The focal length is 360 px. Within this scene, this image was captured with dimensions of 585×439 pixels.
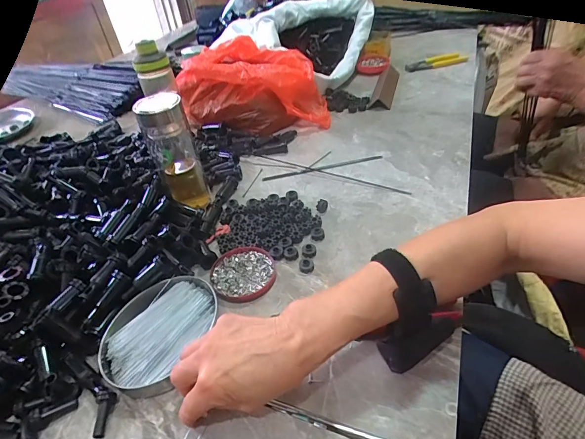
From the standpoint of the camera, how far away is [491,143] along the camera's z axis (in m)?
0.958

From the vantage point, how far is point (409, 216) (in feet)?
1.702

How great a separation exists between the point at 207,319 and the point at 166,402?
0.293 feet

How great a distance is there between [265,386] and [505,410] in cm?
35.5

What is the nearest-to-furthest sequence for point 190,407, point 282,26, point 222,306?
point 190,407
point 222,306
point 282,26

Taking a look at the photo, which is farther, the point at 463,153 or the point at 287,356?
the point at 463,153

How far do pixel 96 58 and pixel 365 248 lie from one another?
2.077 m

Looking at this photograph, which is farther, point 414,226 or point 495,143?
point 495,143

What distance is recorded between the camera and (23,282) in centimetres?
41.5

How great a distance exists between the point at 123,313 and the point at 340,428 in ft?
0.894

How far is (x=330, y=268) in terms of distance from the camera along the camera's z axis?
18.18 inches

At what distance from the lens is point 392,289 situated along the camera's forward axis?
312 mm

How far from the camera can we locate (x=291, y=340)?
0.980 ft

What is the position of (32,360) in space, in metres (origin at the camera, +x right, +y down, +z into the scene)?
(-0.260, 0.140, 0.364)

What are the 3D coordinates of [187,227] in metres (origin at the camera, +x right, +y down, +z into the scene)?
(-0.145, 0.011, 0.503)

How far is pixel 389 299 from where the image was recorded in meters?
0.312

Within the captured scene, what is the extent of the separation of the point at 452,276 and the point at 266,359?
0.573 feet

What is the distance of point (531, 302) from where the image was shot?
0.653 metres

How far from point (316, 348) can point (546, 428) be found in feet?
1.141

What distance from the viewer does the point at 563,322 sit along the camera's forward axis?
616mm

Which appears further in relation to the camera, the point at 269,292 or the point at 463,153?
the point at 463,153

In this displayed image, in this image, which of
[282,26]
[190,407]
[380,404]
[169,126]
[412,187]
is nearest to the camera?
[190,407]

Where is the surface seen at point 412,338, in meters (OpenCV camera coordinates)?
(0.111, 0.110, 0.336)
